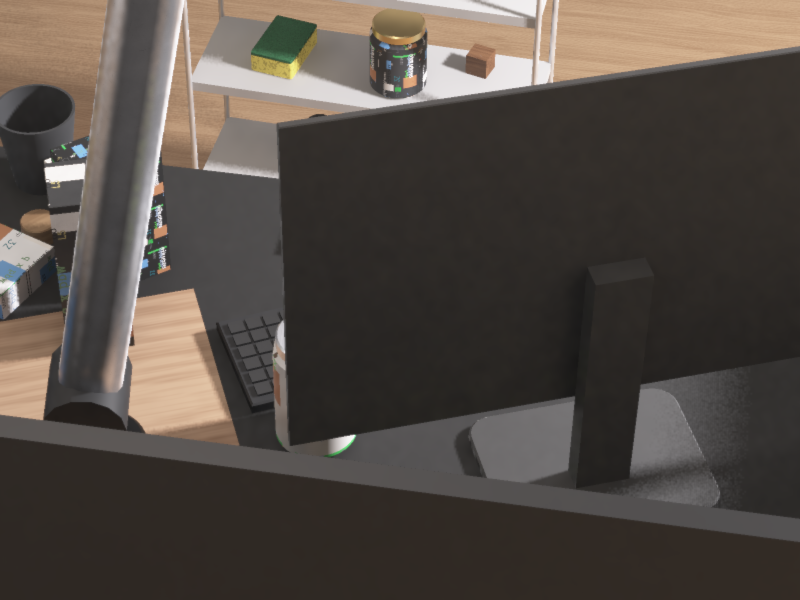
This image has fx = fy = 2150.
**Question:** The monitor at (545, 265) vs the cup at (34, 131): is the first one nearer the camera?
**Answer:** yes

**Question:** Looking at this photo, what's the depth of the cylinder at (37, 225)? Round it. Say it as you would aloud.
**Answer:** two hundred thirty-six centimetres

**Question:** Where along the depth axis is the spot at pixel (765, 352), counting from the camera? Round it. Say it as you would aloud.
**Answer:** two hundred eight centimetres

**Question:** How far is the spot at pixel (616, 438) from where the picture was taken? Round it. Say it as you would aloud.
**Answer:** two hundred seven centimetres

